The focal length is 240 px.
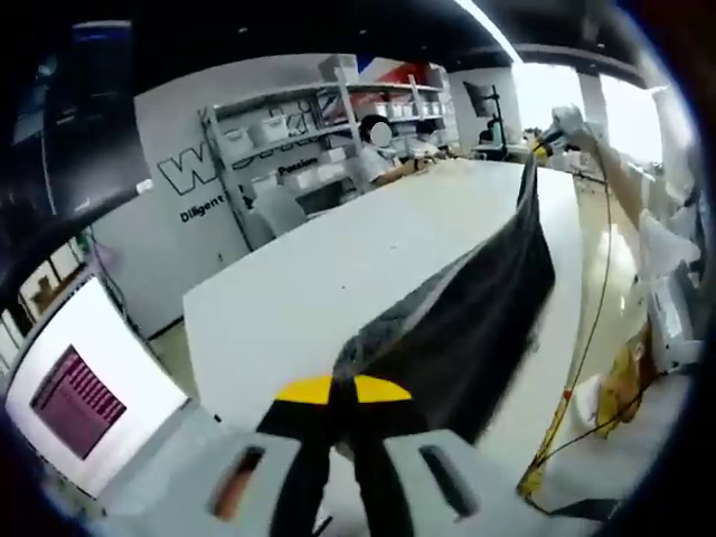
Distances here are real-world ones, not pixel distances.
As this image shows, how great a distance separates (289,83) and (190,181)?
1728 mm

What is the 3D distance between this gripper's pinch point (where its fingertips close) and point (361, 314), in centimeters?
42.4

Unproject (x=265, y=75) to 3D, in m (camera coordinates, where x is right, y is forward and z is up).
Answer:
(-1.059, 2.002, 2.352)

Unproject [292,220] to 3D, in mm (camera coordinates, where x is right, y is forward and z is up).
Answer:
(-432, 1639, 341)

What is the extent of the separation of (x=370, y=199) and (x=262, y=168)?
181.8 cm

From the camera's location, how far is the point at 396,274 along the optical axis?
2.097ft

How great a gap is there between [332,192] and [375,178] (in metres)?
1.372

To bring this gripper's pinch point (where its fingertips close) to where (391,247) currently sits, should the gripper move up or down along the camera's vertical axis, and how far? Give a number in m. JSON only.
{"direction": "up", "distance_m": 0.118}

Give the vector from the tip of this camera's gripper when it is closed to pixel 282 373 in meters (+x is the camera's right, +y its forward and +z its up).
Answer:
(-0.144, 0.319, -0.168)

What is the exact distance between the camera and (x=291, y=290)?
69.6cm

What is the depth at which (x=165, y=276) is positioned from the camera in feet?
6.274

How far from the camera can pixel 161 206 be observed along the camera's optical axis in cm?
174.4

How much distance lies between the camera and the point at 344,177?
2464mm

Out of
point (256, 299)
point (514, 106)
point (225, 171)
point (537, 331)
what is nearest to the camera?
point (537, 331)

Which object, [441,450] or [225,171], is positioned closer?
[441,450]

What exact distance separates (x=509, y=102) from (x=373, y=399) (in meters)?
6.230

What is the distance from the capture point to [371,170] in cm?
173.2

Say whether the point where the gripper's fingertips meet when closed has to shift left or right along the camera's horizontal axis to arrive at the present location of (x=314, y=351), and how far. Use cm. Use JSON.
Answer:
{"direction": "left", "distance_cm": 7.8}

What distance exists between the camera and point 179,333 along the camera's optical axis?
189.8 cm

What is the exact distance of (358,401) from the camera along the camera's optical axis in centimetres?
8.3

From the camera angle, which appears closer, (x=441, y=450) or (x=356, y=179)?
(x=441, y=450)

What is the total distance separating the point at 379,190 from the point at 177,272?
86.95 inches

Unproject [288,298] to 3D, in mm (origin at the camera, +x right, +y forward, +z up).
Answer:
(-188, 667, -87)

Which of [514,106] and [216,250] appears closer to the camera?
[216,250]

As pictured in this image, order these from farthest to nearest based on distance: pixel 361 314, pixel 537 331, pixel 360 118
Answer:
pixel 360 118, pixel 361 314, pixel 537 331

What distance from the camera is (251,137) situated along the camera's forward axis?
75.23 inches

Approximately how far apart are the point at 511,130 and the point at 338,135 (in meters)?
2.841
